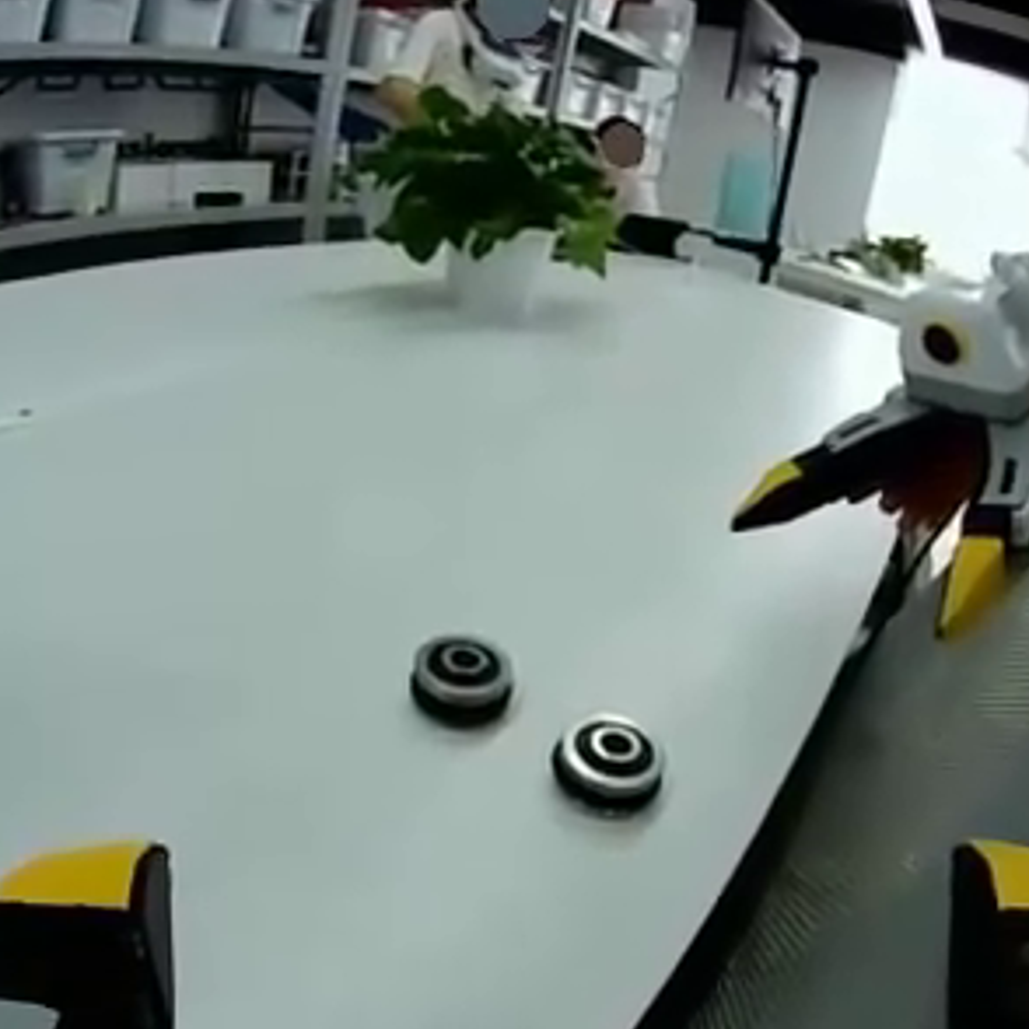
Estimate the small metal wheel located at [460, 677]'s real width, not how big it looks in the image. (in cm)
I'd put it at 4.3 centimetres.

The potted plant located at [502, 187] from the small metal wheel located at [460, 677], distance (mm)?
The distance is about 753 millimetres.

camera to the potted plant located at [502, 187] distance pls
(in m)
About 0.876 metres.

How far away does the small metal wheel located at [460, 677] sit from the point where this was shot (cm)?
About 30.1 centimetres from the camera.

